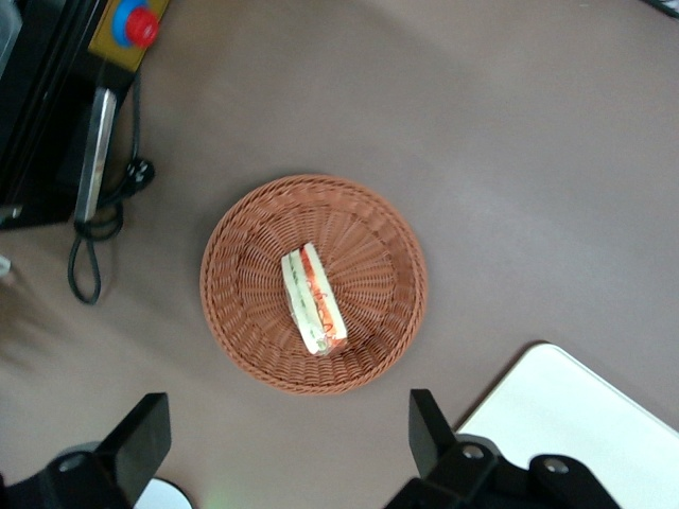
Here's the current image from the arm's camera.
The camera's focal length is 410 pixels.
The basket @ x=228, y=319 is approximately 0.290 meters in width.
From where the picture was taken, the basket @ x=228, y=319 is about 0.558 meters away.
In terms of distance to the camera, between the sandwich @ x=313, y=300 and the tray @ x=594, y=425 the larger belongs to the tray.
From the tray @ x=594, y=425 to the sandwich @ x=313, y=300 it is 0.465 meters.
